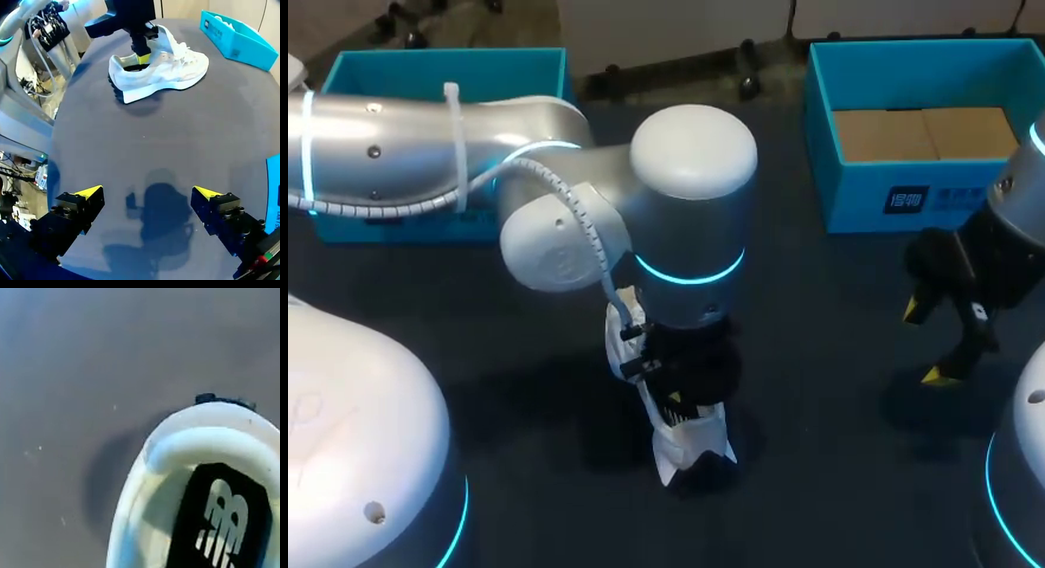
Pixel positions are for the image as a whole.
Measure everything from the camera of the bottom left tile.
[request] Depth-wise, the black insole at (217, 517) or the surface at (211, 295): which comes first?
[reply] The black insole at (217, 517)
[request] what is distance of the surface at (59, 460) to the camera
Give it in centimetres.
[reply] 20.7 cm
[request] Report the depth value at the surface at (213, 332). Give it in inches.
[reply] 7.7 in
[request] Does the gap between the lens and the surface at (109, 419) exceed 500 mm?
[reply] No
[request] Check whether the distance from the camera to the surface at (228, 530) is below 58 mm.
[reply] No
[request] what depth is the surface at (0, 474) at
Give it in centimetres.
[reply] 22.4 cm
